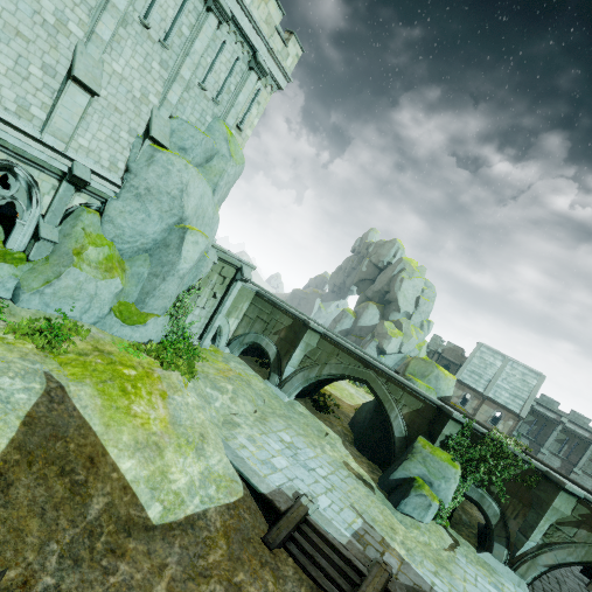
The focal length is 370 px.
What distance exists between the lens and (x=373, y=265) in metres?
61.9

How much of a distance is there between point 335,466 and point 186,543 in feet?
31.3

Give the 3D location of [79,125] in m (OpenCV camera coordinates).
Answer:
(-7.45, -5.84, 13.05)

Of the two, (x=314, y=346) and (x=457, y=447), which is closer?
(x=457, y=447)

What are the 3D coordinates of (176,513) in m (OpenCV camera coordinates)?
(-3.33, 6.10, 10.09)

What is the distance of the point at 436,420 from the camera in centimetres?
1922

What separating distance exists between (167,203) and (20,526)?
11930 millimetres

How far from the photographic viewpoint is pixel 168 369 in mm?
14748

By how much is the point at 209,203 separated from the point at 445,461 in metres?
16.7

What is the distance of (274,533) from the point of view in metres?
11.5

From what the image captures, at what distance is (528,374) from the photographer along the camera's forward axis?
48200 mm

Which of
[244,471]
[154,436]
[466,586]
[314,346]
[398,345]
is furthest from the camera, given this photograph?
[398,345]

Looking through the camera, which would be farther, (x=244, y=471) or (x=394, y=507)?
(x=394, y=507)

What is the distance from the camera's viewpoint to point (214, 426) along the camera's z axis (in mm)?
14355

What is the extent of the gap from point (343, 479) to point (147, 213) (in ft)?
47.4

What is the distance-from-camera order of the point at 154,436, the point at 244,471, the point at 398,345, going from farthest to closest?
the point at 398,345 → the point at 244,471 → the point at 154,436

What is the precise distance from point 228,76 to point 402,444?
65.9 feet

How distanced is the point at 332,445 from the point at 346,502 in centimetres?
529

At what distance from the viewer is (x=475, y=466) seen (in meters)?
18.0

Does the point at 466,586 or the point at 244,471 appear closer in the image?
the point at 244,471

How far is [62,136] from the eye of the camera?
12788 millimetres

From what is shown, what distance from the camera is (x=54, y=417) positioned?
9379mm

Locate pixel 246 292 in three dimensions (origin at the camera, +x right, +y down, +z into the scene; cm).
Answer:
(-334, -17, 2534)
